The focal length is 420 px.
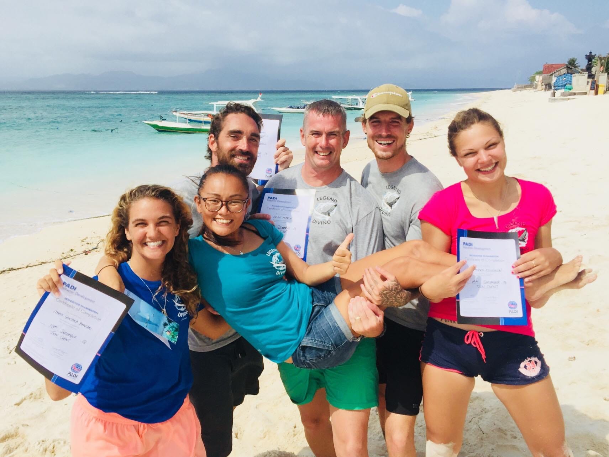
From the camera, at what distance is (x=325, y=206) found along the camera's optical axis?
3018 mm

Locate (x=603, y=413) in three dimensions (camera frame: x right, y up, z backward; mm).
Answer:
(2523, -1554, -3529)

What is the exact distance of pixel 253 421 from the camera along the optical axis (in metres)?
4.05

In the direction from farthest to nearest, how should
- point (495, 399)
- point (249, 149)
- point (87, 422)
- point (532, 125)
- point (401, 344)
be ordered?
point (532, 125) > point (495, 399) > point (249, 149) > point (401, 344) > point (87, 422)

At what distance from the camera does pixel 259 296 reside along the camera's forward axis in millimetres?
2570

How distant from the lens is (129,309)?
2293 millimetres

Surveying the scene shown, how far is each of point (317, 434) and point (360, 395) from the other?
0.92 m

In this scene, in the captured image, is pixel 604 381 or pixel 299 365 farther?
pixel 604 381

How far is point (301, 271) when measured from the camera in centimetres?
280

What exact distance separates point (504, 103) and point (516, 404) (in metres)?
46.5

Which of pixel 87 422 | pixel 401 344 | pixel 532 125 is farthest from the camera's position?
pixel 532 125

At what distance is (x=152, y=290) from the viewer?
2.44 metres

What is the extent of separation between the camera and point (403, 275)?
2490 millimetres

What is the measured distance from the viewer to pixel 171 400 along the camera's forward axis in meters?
2.43

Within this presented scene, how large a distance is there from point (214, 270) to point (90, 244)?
7.17 metres

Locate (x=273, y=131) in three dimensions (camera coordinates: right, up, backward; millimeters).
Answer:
(-306, 968, -4188)

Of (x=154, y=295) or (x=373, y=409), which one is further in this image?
(x=373, y=409)

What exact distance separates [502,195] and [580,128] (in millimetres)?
15475

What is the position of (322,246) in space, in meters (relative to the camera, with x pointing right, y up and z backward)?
(0.13, -0.13, -2.95)

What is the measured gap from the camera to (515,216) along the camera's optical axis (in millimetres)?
2426

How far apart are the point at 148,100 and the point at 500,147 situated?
8534cm

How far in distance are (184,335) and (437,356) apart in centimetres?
153
